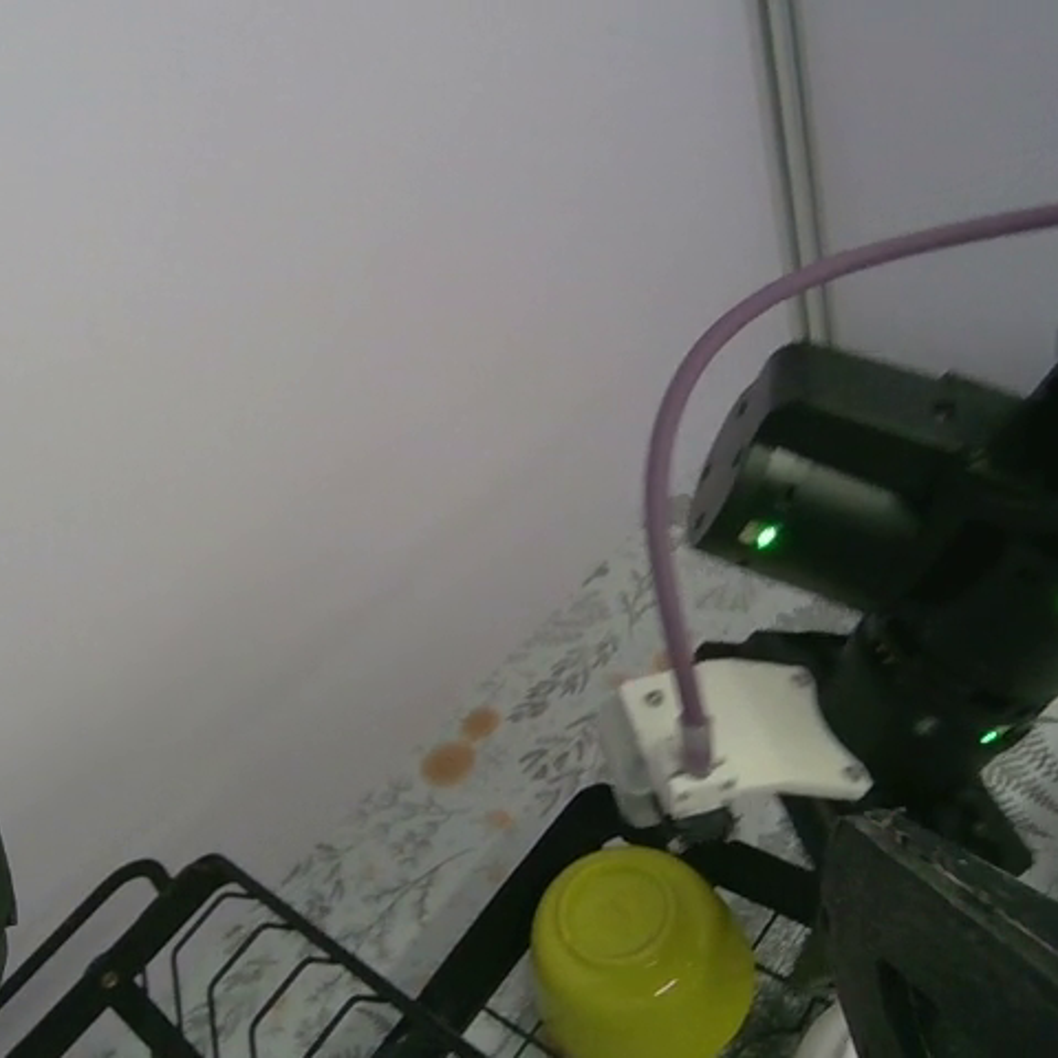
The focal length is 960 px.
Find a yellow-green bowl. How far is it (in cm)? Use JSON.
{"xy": [638, 937], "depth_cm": 45.1}
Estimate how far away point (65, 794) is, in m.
0.529
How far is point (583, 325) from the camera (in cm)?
71.1
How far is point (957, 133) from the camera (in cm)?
72.2
